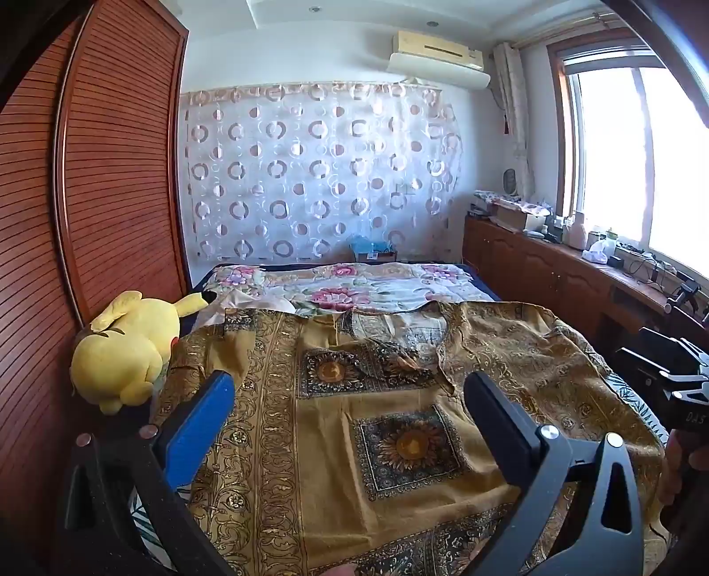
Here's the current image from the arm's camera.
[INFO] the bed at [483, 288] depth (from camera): 4 ft
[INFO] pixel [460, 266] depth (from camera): 5 ft
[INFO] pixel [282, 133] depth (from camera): 6 ft
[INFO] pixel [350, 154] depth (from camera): 6 ft
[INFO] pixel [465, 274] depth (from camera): 5 ft
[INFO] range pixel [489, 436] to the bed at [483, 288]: 5 ft
